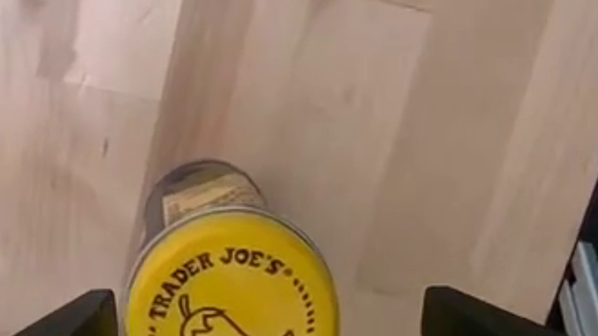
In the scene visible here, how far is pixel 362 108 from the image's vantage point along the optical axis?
9.43 inches

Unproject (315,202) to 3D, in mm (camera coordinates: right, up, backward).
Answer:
(6, -14, -241)

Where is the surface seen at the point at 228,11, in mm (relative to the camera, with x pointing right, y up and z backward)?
(-27, 58, -222)

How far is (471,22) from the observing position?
245 millimetres

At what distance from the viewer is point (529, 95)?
0.255 metres

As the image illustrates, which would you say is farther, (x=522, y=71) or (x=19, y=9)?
(x=522, y=71)

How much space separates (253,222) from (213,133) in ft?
0.337

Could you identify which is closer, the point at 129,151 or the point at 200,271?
the point at 200,271

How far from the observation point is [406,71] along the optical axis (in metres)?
0.241

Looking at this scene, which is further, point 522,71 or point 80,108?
point 522,71

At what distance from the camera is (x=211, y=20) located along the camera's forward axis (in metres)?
0.221

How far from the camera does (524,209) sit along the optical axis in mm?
262

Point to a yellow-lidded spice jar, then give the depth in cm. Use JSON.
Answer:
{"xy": [228, 315], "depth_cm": 12.8}

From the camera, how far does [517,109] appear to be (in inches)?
10.02

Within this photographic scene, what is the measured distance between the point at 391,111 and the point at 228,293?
135 millimetres

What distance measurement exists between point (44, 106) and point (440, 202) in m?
0.162

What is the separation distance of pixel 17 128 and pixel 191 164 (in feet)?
0.221

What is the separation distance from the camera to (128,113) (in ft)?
0.719
